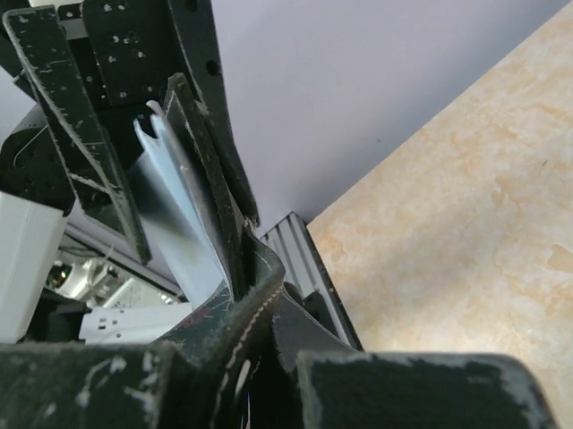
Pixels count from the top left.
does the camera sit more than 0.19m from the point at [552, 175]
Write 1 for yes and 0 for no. 1
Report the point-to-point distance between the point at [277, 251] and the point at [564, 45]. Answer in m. ~0.543m
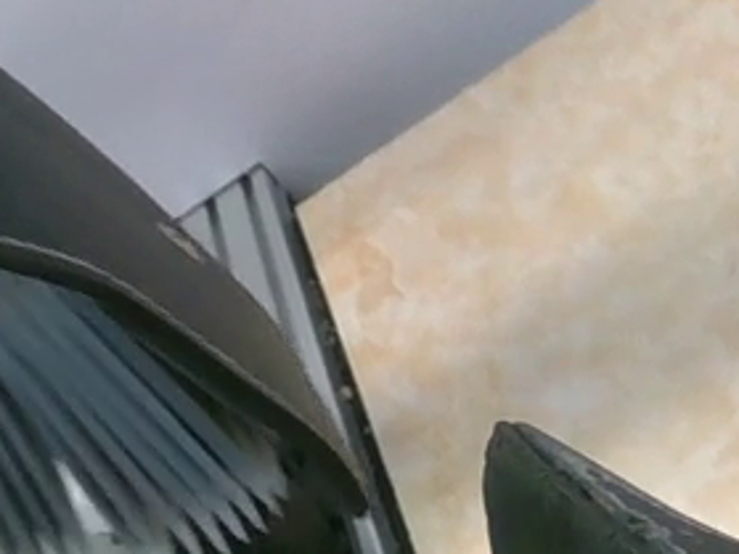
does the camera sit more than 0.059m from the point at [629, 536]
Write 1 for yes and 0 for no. 1
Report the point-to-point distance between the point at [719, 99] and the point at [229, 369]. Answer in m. ~0.511m
